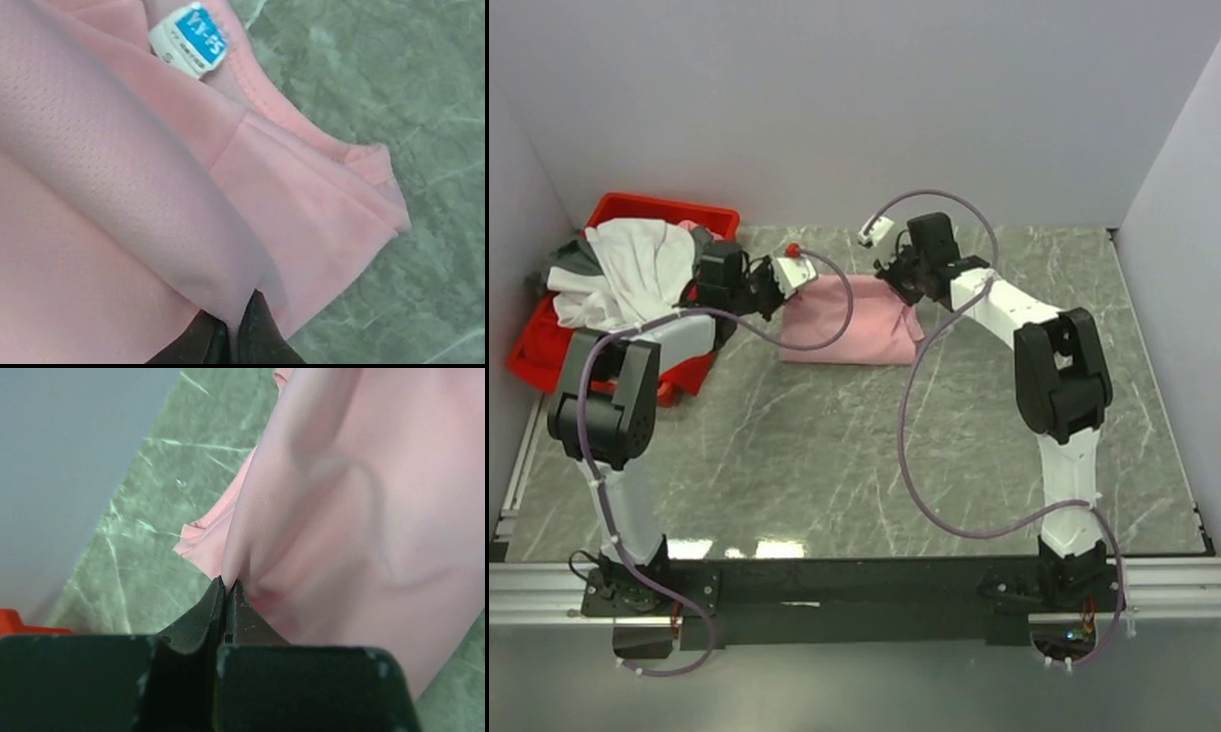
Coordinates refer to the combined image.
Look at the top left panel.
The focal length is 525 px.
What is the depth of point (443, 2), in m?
0.236
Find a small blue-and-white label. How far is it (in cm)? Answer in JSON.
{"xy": [190, 38], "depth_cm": 18.9}
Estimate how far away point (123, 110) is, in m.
0.119
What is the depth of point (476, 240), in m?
0.249
